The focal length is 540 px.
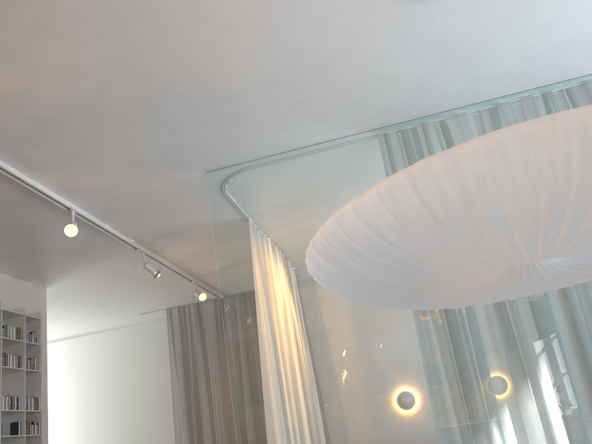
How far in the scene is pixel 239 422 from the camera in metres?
2.99

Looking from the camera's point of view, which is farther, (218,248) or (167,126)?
(218,248)

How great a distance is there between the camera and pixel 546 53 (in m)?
2.99

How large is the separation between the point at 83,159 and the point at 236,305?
4.07ft

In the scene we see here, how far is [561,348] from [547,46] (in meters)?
1.57

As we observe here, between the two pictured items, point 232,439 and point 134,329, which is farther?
point 134,329

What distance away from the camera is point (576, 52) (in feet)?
9.89

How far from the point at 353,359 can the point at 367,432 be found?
39cm

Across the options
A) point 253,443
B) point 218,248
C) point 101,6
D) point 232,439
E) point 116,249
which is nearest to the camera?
point 101,6

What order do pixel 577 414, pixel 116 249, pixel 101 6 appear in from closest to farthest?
pixel 101 6
pixel 577 414
pixel 116 249

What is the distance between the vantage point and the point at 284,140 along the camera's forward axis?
3.38 m

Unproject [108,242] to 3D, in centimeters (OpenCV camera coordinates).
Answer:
(-153, 17, 442)

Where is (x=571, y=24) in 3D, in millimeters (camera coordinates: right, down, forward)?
(1368, -976, 2796)

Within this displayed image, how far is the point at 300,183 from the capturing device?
3.41 m

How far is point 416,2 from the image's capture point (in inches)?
97.9

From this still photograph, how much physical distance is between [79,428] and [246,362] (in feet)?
15.2

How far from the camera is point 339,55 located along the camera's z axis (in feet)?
8.97

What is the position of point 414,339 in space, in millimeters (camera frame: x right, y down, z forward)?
(645, 642, 2936)

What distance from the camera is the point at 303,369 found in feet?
9.89

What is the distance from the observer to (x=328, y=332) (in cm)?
305

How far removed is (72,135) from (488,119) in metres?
2.37

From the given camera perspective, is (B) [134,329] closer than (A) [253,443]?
No

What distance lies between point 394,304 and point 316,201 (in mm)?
1420
